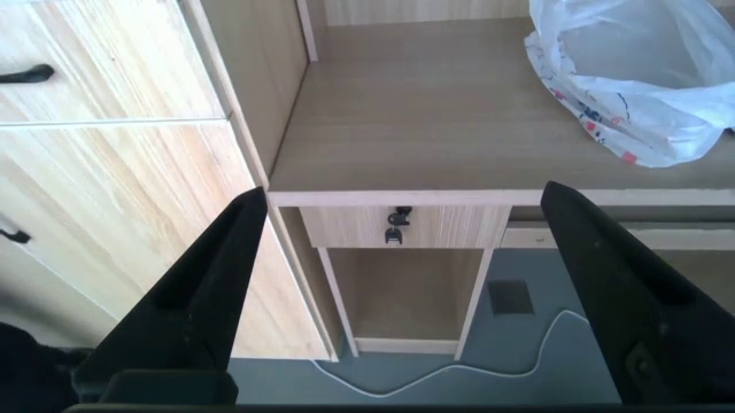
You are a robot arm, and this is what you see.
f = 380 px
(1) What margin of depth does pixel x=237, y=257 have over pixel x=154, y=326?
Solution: 3 cm
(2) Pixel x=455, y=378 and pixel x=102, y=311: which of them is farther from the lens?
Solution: pixel x=455, y=378
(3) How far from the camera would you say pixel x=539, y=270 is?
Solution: 115 cm
